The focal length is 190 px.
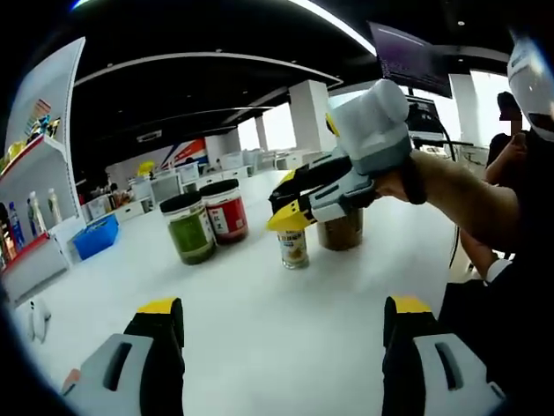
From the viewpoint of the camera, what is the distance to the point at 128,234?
59.0 centimetres

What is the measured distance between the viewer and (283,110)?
5129 mm

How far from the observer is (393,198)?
1.468 feet

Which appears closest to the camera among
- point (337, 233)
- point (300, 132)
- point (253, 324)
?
point (253, 324)

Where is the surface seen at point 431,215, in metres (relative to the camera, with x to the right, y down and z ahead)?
(0.341, 0.015, 0.309)

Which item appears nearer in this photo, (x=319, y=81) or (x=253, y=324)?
(x=253, y=324)

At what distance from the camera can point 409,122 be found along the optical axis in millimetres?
705

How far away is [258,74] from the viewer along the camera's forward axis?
3.294 metres

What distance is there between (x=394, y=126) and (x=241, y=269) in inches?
10.98

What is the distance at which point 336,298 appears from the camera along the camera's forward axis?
0.191 m

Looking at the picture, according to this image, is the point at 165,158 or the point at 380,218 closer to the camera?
the point at 380,218

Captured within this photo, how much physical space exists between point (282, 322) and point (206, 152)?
6.975m

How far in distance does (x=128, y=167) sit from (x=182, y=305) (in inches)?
290.85

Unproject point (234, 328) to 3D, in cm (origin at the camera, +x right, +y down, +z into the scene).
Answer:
(-4.8, 13.3, 17.3)

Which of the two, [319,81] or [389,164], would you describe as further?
[319,81]

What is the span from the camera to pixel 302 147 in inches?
179.26

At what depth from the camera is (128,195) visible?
189.6 cm

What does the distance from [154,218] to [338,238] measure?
2.687ft

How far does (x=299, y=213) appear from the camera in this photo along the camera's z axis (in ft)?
0.648

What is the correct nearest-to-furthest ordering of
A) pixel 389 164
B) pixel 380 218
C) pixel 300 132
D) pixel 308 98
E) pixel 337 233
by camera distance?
1. pixel 389 164
2. pixel 337 233
3. pixel 380 218
4. pixel 308 98
5. pixel 300 132

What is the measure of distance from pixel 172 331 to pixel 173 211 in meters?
0.257

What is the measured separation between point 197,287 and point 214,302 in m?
0.051

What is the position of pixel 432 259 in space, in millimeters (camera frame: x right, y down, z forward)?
(225, 74, 194)
